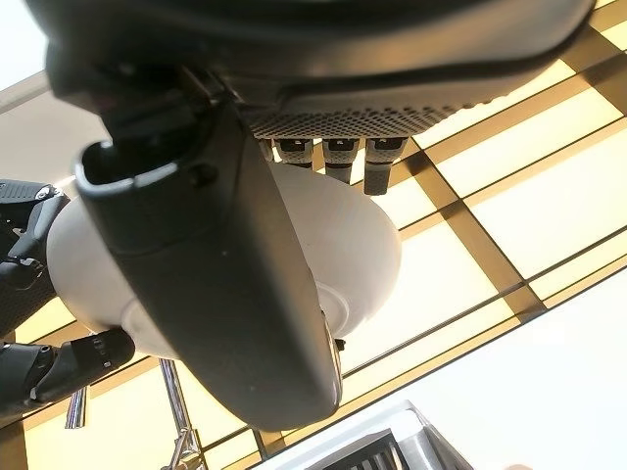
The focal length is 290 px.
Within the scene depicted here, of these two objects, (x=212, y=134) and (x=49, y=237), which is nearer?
(x=212, y=134)

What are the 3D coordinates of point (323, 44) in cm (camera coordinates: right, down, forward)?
(0.2, -3.0, 4.3)

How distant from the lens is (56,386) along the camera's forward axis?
0.143m

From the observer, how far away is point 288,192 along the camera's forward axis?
125 millimetres

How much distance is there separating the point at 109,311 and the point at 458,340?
2.234ft

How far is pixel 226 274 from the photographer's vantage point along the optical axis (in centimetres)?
5.8

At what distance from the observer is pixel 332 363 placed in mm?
101

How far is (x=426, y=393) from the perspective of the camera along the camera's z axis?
50.4 centimetres

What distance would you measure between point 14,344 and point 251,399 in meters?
0.166

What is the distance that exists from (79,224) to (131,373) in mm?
736

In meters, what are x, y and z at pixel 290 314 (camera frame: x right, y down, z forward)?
(-0.005, 0.016, 0.069)

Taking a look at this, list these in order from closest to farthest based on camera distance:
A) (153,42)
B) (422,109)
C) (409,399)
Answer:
(153,42)
(422,109)
(409,399)

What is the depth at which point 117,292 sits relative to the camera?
0.500 ft

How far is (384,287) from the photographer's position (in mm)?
152

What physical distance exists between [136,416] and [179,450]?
23.1cm

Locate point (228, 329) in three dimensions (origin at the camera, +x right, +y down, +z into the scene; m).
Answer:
(-0.018, 0.018, 0.065)

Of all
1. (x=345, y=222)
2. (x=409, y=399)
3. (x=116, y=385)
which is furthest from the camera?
(x=116, y=385)

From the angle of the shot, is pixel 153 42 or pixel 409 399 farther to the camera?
pixel 409 399

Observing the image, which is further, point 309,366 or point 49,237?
point 49,237

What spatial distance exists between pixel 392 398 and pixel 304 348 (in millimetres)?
506

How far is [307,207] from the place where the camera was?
127mm

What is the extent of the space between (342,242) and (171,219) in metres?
0.093

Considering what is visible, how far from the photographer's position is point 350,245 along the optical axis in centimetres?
13.7
